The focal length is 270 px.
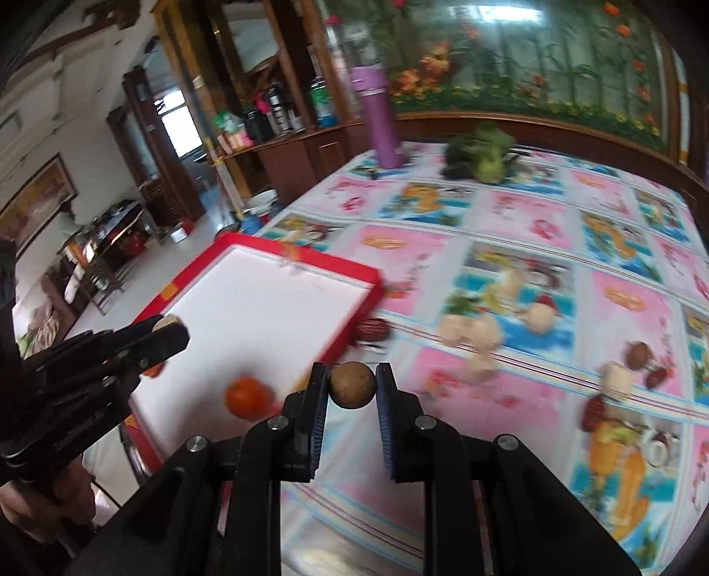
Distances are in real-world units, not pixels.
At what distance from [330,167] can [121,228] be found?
114.36 inches

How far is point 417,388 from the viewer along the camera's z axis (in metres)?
0.183

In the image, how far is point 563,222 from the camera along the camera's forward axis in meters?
0.265

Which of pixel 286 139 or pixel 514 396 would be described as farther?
pixel 286 139

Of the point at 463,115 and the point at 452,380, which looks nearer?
the point at 452,380

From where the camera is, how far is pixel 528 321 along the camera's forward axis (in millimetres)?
181

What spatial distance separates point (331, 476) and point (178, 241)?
11.259 ft

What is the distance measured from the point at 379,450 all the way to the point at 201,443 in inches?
4.97

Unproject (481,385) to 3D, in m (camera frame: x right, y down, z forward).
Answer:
(0.092, 0.060, 0.171)

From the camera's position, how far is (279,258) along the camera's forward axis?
32.7cm

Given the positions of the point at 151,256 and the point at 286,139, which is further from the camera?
the point at 151,256

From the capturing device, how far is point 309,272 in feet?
0.990

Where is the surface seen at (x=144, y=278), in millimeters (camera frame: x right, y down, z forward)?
(-2273, -237, 2365)

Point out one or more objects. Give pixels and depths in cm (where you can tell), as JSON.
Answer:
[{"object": "dark red date", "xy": [371, 330], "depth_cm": 21.6}, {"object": "round brown fruit", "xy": [352, 383], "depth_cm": 11.0}, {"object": "desk", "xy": [523, 213], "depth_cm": 29.7}, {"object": "brown ball", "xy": [638, 355]}]

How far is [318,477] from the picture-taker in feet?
0.498

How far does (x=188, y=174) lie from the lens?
2878 millimetres

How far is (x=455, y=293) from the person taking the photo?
0.777 feet

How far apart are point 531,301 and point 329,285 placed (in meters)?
0.199
